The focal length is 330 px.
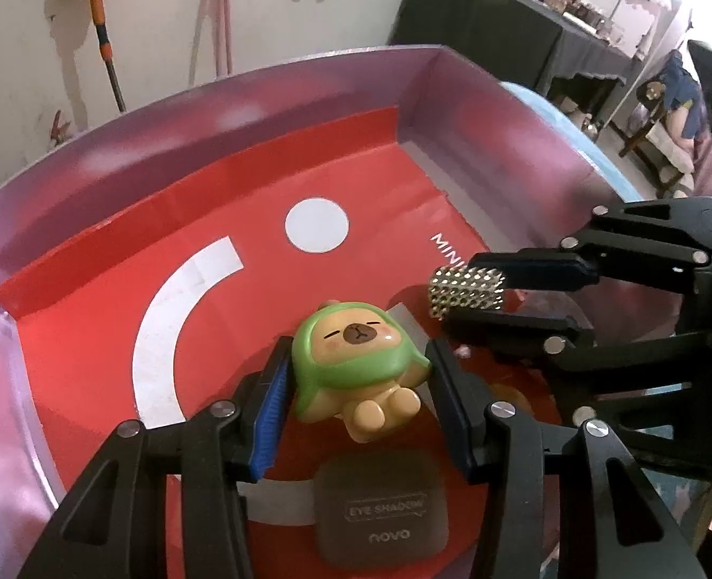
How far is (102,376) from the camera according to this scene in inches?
4.47

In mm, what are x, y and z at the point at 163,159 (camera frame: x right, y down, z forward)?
(-88, -57, 123)

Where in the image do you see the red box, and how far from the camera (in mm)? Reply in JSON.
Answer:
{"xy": [97, 198], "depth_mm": 112}

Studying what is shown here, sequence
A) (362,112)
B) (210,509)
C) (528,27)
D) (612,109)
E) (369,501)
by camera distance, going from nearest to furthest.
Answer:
(210,509) → (369,501) → (362,112) → (528,27) → (612,109)

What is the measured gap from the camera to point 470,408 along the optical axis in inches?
3.09

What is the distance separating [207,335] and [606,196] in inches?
8.22

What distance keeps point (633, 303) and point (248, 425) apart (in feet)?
0.656

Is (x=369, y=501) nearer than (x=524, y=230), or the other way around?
(x=369, y=501)

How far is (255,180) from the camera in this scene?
0.158 metres

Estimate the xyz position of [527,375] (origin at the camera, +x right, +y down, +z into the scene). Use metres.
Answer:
(0.086, 0.045, 0.146)

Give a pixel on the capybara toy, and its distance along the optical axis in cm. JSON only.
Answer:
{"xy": [358, 353], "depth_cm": 9.5}

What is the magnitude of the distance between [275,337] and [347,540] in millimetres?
88

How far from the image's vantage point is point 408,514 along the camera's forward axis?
0.320ft

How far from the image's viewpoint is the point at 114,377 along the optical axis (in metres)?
0.115

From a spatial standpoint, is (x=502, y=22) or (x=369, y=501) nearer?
(x=369, y=501)

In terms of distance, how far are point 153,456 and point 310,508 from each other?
0.073m

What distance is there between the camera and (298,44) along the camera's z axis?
0.966m

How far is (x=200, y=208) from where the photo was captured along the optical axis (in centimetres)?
14.9

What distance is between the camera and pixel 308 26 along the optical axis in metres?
0.915
